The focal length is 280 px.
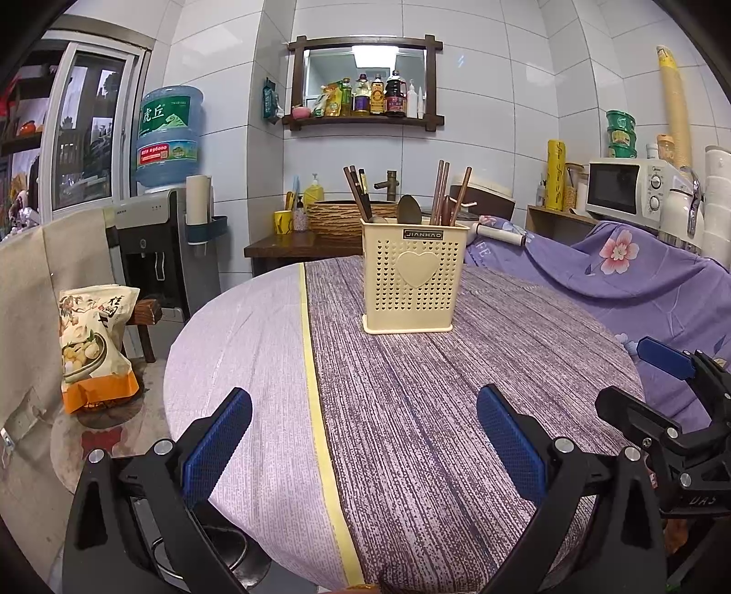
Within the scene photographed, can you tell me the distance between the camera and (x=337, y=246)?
0.95 metres

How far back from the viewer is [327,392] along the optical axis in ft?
0.92

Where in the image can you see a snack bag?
(94, 342)

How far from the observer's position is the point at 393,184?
1187 mm

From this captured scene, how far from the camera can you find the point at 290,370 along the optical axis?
31.1 cm

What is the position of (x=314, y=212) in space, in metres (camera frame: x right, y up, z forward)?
(-0.188, 0.347, 0.978)

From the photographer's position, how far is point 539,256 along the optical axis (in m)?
0.81

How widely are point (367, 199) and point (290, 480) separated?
0.35m

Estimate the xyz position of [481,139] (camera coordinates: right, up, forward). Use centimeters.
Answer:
(58.5, 84.1, 113.6)

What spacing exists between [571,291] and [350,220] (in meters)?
0.77

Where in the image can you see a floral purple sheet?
(640,283)

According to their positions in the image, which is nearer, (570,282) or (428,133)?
(570,282)

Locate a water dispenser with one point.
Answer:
(160, 246)

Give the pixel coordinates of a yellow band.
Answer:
(315, 389)

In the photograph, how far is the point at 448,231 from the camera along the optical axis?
34.1 centimetres

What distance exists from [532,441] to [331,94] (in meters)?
1.42

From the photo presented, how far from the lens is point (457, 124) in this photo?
1117 millimetres

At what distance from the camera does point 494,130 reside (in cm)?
110.6

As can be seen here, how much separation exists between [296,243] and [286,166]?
55.5 cm

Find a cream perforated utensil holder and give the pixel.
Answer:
(414,274)

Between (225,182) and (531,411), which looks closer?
(531,411)

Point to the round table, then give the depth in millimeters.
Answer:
[411, 411], 256 millimeters

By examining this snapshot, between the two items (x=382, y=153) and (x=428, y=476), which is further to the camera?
(x=382, y=153)
